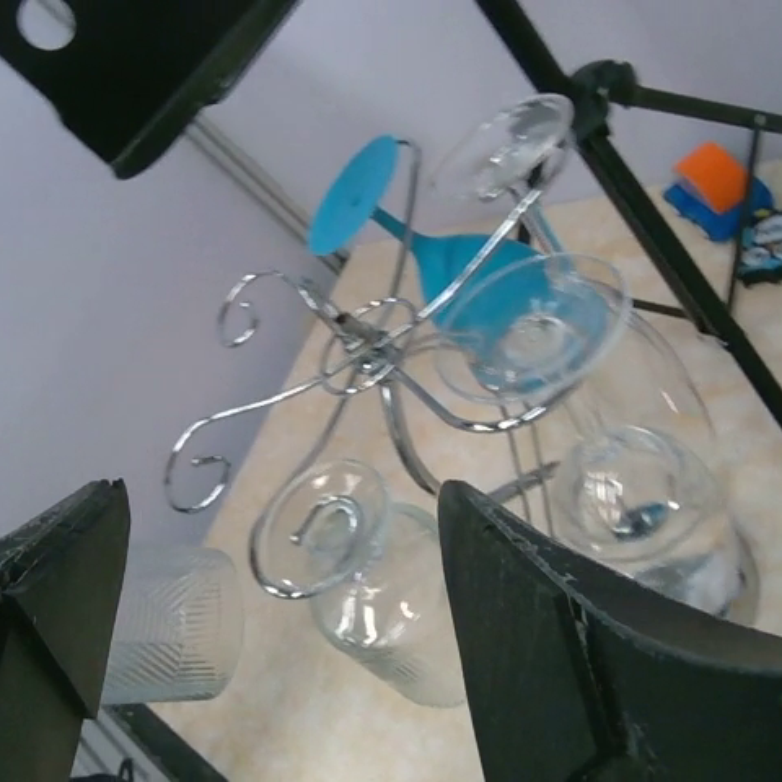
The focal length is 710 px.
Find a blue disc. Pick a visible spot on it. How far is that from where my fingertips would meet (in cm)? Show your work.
Where the fingertips would meet: at (278, 493), depth ≈ 14.9 cm
Blue disc: at (355, 191), depth ≈ 38.6 cm
Ahead = object depth - fingertip depth = 38.6 - 14.9 = 23.7 cm
Right of the fingertips ≈ 3.6 cm
Down from the fingertips ≈ -13.2 cm
Total distance = √(ahead² + right² + down²) = √(23.7² + 3.6² + (-13.2)²) = 27.4 cm
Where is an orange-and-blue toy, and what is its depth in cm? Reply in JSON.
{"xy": [706, 191], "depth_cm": 58.5}
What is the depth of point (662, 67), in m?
0.60
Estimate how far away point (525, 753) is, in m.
0.10
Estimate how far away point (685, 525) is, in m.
0.29
